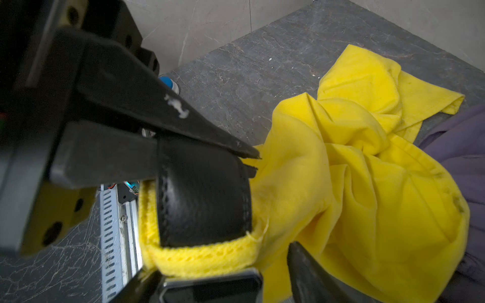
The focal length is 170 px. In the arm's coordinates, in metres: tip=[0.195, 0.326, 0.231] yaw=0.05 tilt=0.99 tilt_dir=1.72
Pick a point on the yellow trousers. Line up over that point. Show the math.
Yellow trousers: pixel (354, 183)
Spot straight below the gripper: (235, 248)
Gap right in the picture ≈ 0.146 m
Gap up in the picture ≈ 0.079 m
Picture right, in the arm's axes = (cos(yaw), sin(yaw)) = (cos(0.05), sin(0.05)) = (0.999, 0.050)
Picture up, in the arm's axes = (-sin(yaw), cos(yaw)) = (-0.050, 0.999)
Move = gap right · picture right + gap up · picture up = 0.146 · (0.999, 0.050) + 0.079 · (-0.050, 0.999) = (0.142, 0.086) m
New position = tip + move = (0.195, 0.326) + (0.142, 0.086) = (0.337, 0.412) m
Distance to move = √(0.142² + 0.086²) = 0.166 m
Lined up before the move (within 0.02 m)? 0.166 ≥ 0.02, so no
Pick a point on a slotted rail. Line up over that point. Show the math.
Slotted rail: pixel (115, 236)
Spot straight below the gripper: (235, 248)
Gap right in the picture ≈ -0.271 m
Gap up in the picture ≈ 0.027 m
Picture right, in the arm's axes = (cos(yaw), sin(yaw)) = (cos(0.05), sin(0.05)) = (0.999, 0.050)
Picture up, in the arm's axes = (-sin(yaw), cos(yaw)) = (-0.050, 0.999)
Move = gap right · picture right + gap up · picture up = -0.271 · (0.999, 0.050) + 0.027 · (-0.050, 0.999) = (-0.272, 0.013) m
New position = tip + move = (0.195, 0.326) + (-0.272, 0.013) = (-0.077, 0.339) m
Distance to move = √((-0.272)² + 0.013²) = 0.272 m
Lined up before the move (within 0.02 m)? 0.272 ≥ 0.02, so no
